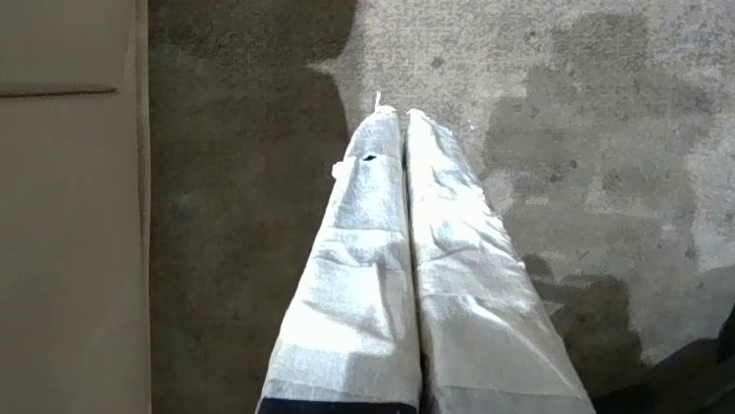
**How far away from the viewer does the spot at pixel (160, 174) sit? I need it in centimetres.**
53.5 centimetres.

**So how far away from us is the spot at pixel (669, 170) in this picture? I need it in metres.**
0.535 metres.

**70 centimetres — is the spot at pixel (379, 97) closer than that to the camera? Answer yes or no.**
Yes.

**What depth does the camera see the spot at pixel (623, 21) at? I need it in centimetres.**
51.2 centimetres.

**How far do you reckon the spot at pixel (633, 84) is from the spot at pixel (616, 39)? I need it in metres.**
0.039 metres.

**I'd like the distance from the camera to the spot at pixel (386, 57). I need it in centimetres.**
51.9 centimetres.

